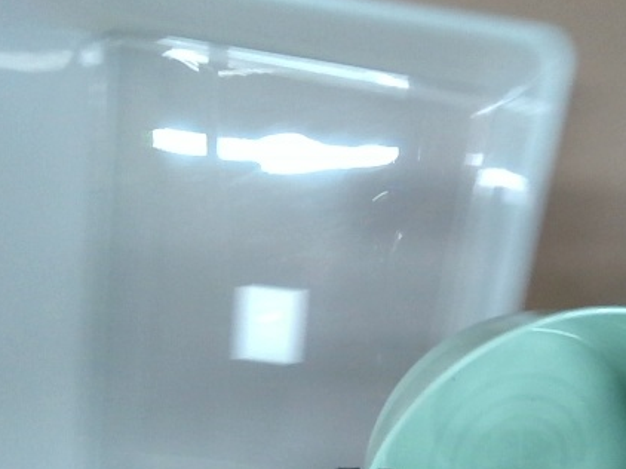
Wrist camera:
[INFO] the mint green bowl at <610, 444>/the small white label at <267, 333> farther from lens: The small white label.
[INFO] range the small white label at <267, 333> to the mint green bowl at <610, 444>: 22 centimeters.
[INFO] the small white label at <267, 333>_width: 4 centimeters.
